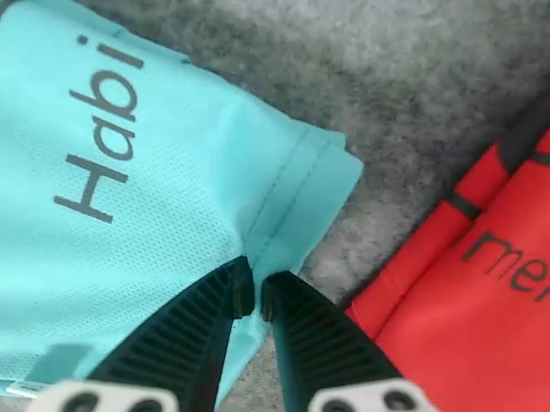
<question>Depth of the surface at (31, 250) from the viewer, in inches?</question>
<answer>5.5 in</answer>
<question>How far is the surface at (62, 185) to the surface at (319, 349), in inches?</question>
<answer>3.9 in</answer>
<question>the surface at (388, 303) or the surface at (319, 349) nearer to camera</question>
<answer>the surface at (319, 349)</answer>
